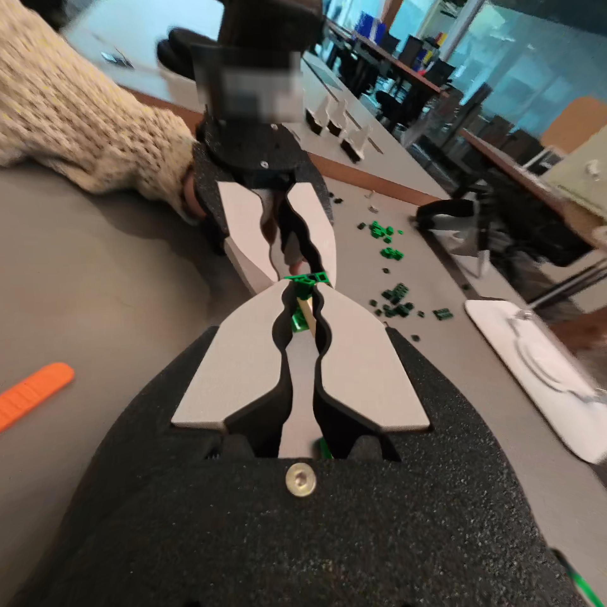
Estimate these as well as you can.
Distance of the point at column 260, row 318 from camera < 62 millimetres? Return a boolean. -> False
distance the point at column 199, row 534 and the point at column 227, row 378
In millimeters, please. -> About 36 millimetres, straight-line.
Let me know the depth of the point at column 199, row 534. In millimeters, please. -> About 43 millimetres from the camera.
